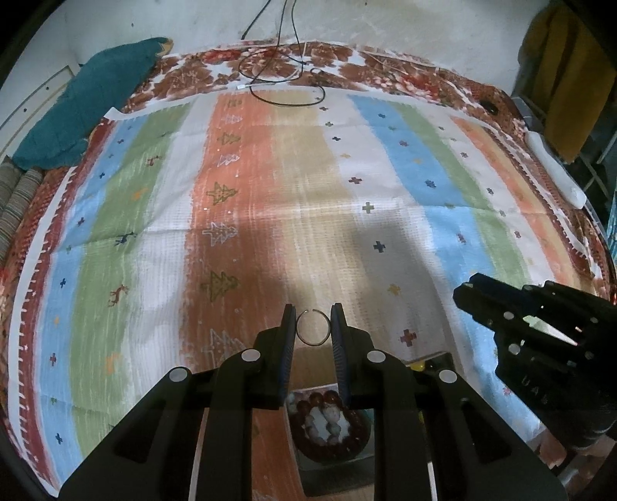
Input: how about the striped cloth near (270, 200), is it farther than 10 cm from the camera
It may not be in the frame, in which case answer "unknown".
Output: yes
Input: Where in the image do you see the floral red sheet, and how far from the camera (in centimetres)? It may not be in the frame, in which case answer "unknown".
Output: (386, 73), 60.0 cm
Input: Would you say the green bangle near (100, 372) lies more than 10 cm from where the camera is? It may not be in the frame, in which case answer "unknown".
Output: unknown
